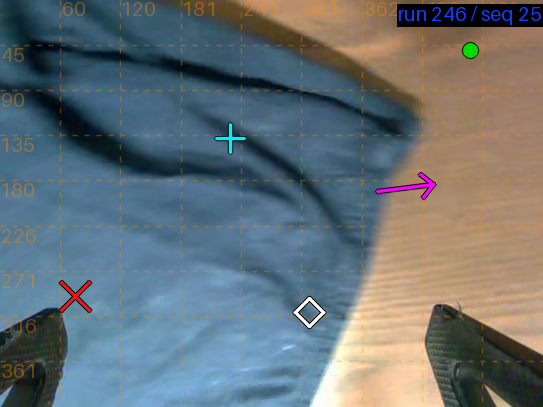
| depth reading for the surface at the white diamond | 22.1 cm |
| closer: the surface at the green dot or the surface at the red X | the surface at the green dot |
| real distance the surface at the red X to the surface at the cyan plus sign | 14.0 cm |
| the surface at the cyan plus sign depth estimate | 18.1 cm |
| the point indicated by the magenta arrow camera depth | 19.1 cm |
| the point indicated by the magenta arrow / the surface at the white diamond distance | 10.0 cm |
